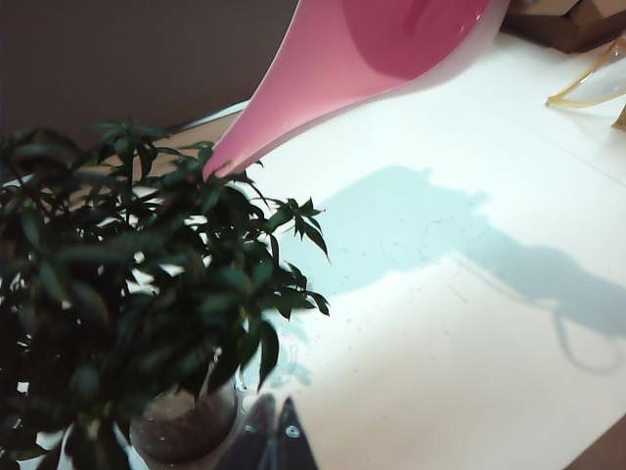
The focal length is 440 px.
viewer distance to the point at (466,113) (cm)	79.1
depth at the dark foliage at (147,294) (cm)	21.3
